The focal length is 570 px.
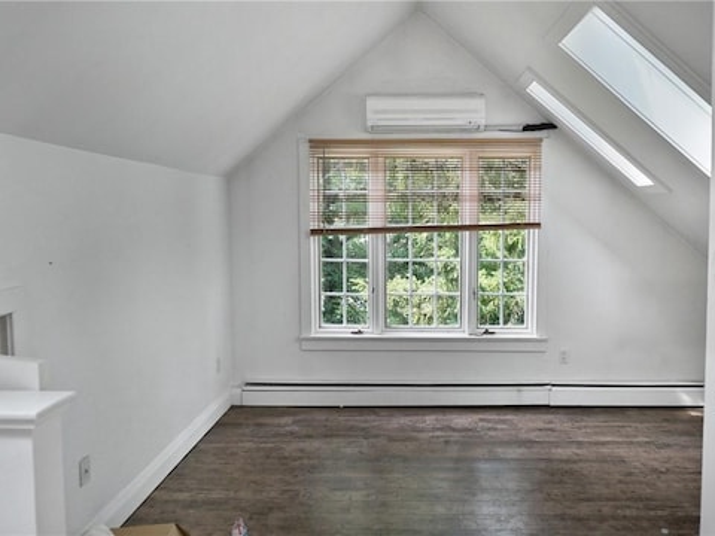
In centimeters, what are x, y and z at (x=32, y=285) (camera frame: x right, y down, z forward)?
(-115, 6, 208)

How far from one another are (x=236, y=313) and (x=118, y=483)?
181 cm

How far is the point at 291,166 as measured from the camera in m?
4.24

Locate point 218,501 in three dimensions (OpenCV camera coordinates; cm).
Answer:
(-69, 117, 288)

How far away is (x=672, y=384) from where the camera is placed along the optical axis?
4.10m

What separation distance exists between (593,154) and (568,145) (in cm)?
22

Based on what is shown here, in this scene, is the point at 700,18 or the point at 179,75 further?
the point at 179,75

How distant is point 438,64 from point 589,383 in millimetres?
2621

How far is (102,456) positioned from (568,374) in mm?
3168

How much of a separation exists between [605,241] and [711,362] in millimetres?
2503

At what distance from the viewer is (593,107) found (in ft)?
9.84

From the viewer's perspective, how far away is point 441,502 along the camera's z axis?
2780 mm

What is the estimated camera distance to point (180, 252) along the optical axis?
11.2 ft

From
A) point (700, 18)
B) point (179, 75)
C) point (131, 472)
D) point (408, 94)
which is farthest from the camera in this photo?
point (408, 94)

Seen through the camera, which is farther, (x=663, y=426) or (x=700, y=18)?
(x=663, y=426)

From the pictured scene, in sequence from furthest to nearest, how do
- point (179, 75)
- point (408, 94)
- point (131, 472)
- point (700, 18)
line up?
point (408, 94) > point (131, 472) > point (179, 75) > point (700, 18)

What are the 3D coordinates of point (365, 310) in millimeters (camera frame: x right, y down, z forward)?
(68, 330, 4395)

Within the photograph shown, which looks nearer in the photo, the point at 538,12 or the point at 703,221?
the point at 538,12

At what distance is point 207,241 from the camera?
3851 millimetres

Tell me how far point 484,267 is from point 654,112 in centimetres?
182

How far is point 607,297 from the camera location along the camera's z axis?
410cm

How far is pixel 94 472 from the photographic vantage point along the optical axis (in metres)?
2.47

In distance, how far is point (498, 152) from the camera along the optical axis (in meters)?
4.12
